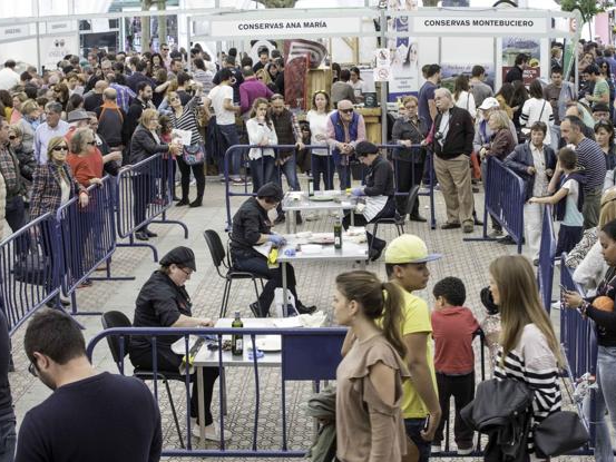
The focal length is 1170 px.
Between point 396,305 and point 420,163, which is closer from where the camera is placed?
point 396,305

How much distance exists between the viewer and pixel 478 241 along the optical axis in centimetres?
1545

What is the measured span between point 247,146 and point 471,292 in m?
4.66

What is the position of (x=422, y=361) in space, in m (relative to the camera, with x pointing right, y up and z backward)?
(0.59, -0.67, -6.04)

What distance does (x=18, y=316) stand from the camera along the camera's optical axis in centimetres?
1060

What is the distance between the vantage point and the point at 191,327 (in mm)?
7637

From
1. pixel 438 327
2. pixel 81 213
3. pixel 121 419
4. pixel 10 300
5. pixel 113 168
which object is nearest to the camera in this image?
pixel 121 419

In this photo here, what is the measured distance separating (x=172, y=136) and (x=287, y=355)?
8.96 meters

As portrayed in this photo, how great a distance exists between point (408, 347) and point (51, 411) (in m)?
2.06

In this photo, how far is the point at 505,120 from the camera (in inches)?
582

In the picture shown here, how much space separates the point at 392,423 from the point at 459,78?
13.2 m

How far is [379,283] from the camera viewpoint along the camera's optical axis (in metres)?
5.68

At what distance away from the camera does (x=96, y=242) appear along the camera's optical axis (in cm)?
1280

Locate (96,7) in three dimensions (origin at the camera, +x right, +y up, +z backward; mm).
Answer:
(-6702, 7091, -37225)

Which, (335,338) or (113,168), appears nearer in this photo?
(335,338)

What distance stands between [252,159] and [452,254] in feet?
11.1

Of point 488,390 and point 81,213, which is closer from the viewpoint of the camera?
point 488,390

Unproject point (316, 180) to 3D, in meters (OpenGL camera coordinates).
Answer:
(0.13, 0.72, -16.87)

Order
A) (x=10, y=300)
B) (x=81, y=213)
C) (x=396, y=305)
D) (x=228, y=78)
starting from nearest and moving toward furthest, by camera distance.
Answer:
(x=396, y=305) → (x=10, y=300) → (x=81, y=213) → (x=228, y=78)

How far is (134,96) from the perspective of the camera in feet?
67.7

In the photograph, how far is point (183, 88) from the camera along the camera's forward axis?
19350mm

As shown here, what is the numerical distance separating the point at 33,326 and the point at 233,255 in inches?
270

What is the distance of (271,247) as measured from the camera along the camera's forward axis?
11.6 meters
